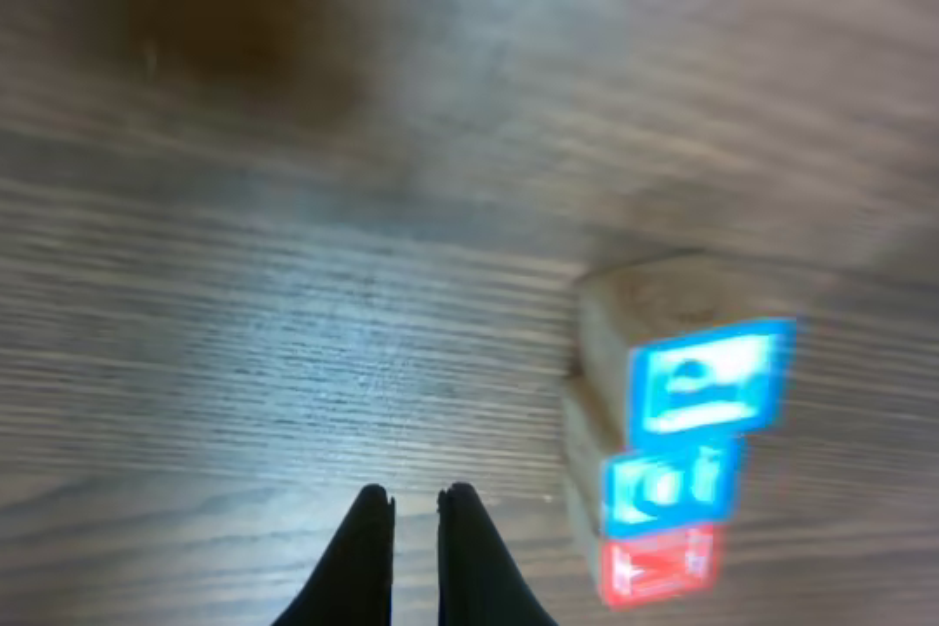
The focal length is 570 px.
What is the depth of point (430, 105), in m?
0.109
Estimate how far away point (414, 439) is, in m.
0.156
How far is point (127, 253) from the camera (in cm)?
11.9
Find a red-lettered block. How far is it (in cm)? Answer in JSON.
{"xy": [656, 566], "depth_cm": 14.7}
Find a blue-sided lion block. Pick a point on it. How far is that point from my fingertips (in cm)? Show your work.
Where the fingertips would meet: pixel (404, 514), depth ≈ 9.5 cm
Blue-sided lion block: pixel (687, 320), depth ≈ 11.4 cm
Ahead = object depth − fingertip depth = 11.4 − 9.5 = 1.9 cm
Right of the fingertips ≈ 5.7 cm
Down from the fingertips ≈ -3.2 cm
Distance = √(ahead² + right² + down²) = √(1.9² + 5.7² + (-3.2)²) = 6.8 cm
